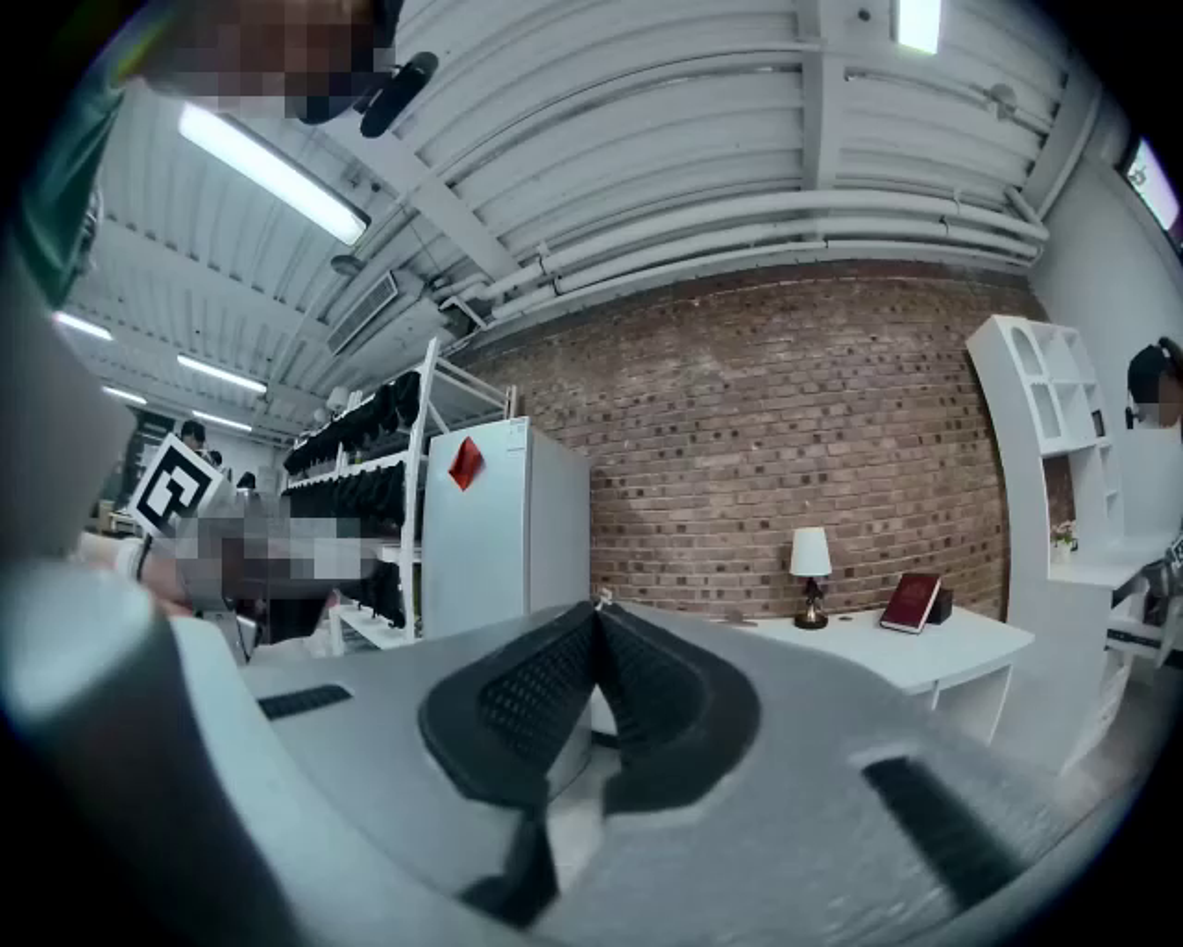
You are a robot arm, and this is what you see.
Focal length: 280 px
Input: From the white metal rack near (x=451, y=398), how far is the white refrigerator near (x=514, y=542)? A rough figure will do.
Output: 1028 mm
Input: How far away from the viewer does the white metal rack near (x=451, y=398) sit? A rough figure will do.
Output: 1440 mm
